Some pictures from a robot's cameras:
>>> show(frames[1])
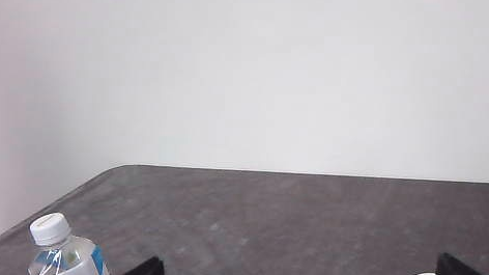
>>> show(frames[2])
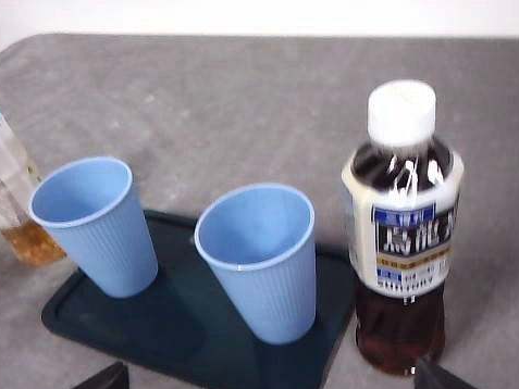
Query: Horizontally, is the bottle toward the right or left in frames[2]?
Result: right
